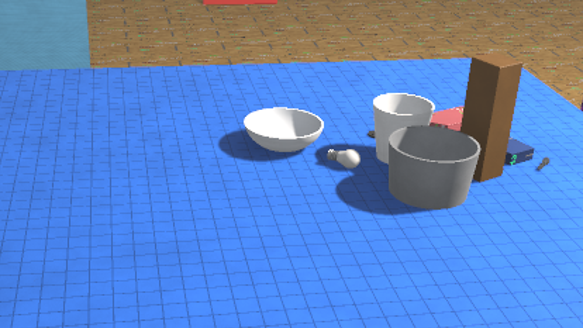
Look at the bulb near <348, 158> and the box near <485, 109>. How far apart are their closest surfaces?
around 12.4 cm
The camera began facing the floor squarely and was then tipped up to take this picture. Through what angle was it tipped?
around 65 degrees
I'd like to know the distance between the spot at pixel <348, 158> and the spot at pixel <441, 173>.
around 14.4 cm
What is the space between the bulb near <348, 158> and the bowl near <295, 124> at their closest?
around 2.8 cm
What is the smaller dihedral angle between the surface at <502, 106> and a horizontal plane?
around 90 degrees
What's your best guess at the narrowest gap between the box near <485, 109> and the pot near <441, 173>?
around 2.0 cm
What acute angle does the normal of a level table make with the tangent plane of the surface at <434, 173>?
around 6 degrees
